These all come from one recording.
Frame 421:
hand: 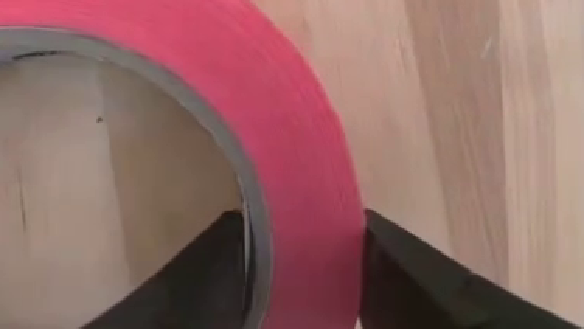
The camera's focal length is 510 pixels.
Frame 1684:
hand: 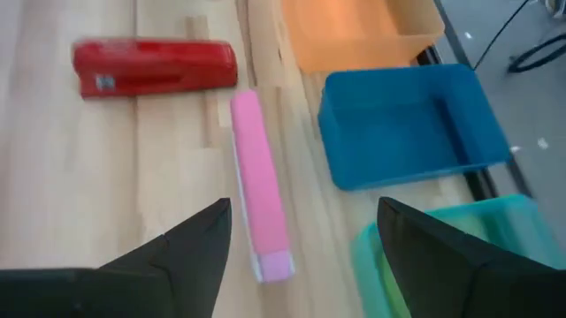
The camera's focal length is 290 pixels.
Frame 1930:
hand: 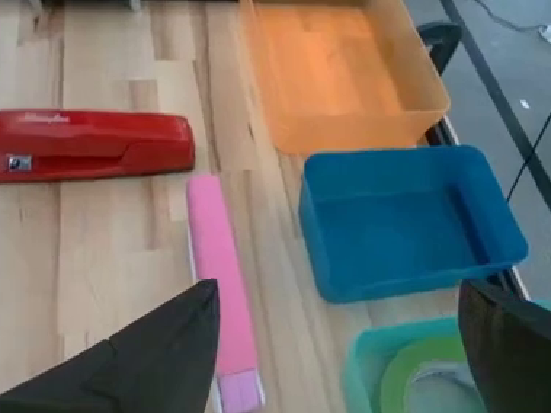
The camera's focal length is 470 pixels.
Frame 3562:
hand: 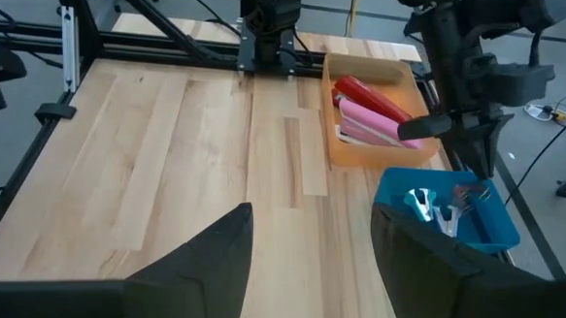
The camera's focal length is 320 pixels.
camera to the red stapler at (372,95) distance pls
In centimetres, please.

60.9 centimeters.

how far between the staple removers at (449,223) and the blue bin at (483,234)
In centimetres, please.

6.0 centimeters.

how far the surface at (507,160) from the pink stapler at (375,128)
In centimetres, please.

173.7 centimeters.

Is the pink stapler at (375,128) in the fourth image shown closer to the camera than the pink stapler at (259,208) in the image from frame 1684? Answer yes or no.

No.

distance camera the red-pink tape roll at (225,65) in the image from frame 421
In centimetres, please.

8.6 centimeters.

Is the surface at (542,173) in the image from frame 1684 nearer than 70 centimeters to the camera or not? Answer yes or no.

No.

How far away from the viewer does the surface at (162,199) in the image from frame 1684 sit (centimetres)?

30.5 centimeters.

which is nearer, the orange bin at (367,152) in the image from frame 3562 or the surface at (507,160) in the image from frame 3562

The orange bin at (367,152) in the image from frame 3562.

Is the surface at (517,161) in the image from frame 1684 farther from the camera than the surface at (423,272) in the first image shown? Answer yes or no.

Yes.

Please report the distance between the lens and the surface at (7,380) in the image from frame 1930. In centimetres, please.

34.9 centimeters.

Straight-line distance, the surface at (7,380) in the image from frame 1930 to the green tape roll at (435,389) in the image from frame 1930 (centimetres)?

33.4 centimeters.

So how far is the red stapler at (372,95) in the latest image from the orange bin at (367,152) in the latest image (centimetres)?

13.9 centimeters.

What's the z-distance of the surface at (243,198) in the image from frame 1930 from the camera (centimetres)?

46.1 centimeters.

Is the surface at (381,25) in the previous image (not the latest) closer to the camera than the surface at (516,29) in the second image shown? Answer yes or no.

Yes.

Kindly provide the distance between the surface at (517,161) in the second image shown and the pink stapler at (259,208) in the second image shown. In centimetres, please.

161.6 centimeters.

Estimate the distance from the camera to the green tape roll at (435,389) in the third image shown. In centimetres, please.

38.7 centimeters.

